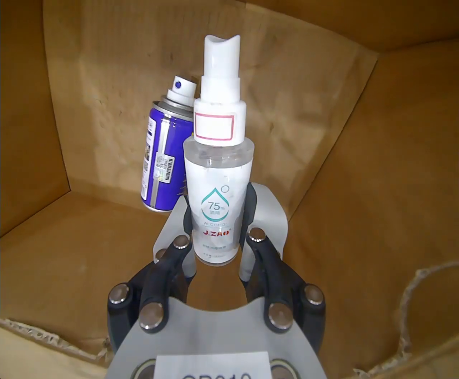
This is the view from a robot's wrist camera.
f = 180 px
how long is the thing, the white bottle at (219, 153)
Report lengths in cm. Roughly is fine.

Best guess, 13 cm.

